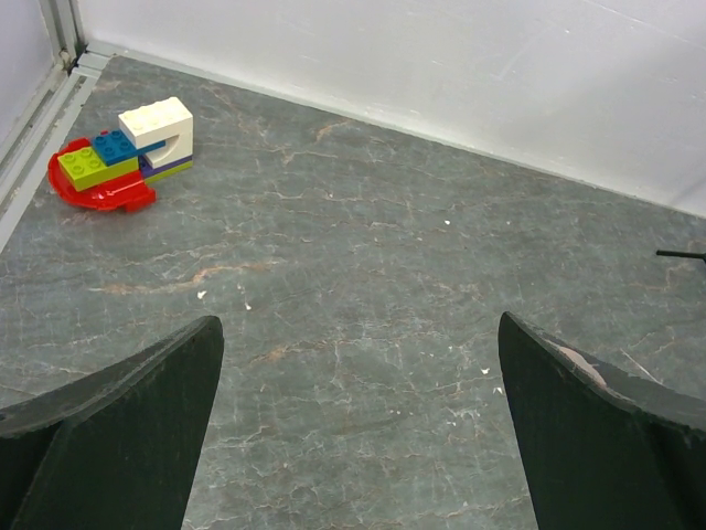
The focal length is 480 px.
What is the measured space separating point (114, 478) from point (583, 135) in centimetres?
77.6

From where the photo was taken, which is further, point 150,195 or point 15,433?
point 150,195

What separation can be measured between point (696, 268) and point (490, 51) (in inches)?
18.65

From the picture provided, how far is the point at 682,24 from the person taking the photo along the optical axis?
57.0 cm

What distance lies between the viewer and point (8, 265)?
0.445 m

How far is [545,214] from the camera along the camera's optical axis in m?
0.693

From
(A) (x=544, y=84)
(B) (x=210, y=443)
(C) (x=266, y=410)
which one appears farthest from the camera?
(A) (x=544, y=84)

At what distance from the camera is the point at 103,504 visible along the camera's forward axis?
8.2 cm

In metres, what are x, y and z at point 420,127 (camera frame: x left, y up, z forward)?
(-0.101, 0.204, 0.707)

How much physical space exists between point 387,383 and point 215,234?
0.797 ft

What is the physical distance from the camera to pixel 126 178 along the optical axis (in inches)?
19.35

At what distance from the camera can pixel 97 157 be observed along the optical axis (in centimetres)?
47.6

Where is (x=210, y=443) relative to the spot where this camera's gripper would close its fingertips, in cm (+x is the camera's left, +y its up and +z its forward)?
(12.5, -13.5, 26.4)

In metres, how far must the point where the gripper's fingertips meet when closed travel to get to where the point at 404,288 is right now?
0.407

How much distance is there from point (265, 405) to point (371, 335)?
0.133 meters

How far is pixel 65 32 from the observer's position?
61.1 cm

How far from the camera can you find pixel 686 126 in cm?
68.8

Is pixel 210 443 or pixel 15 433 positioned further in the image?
pixel 210 443

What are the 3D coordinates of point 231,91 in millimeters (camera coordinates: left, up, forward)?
(163, 233, 642)

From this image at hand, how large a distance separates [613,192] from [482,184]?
0.843 feet

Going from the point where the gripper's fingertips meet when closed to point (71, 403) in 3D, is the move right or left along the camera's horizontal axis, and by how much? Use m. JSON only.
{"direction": "left", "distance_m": 0.051}

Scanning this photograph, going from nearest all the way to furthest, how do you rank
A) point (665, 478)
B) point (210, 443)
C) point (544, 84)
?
point (665, 478) < point (210, 443) < point (544, 84)

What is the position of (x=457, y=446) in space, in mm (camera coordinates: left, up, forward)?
(-104, -181, 472)

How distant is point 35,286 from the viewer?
17.40 inches

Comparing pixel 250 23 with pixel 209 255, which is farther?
pixel 250 23

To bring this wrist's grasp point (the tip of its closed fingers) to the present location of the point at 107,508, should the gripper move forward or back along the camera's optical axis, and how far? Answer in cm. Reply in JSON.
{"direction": "back", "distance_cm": 6.6}

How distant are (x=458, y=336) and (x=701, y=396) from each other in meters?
0.343
